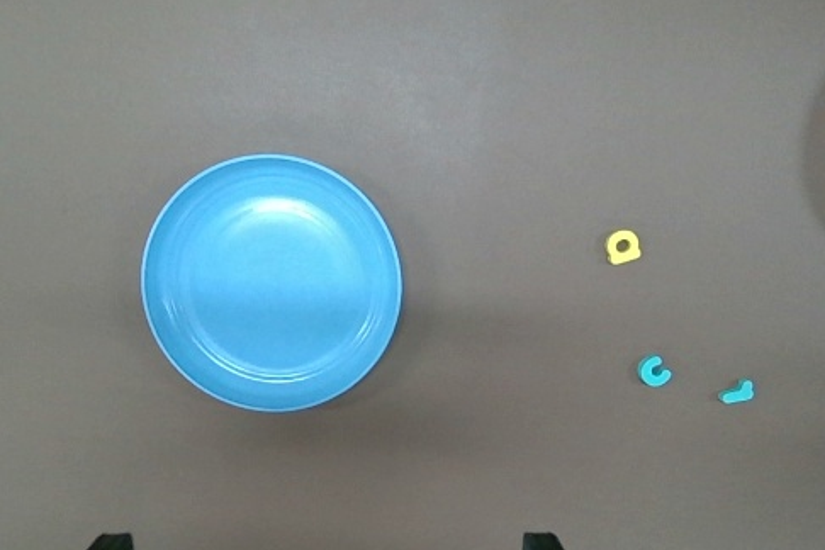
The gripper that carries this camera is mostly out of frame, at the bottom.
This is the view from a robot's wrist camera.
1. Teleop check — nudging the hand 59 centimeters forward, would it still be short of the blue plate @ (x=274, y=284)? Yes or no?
No.
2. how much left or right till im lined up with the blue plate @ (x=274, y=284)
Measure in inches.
2.6 inches left.
